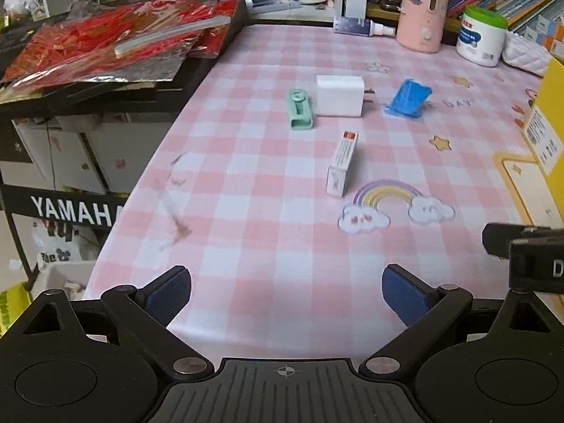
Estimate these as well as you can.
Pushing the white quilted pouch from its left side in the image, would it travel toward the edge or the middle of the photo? the edge
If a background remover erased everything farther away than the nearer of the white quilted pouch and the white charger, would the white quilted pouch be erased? yes
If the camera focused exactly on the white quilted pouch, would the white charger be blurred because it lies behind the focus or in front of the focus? in front of the focus
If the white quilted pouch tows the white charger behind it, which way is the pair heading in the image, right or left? right
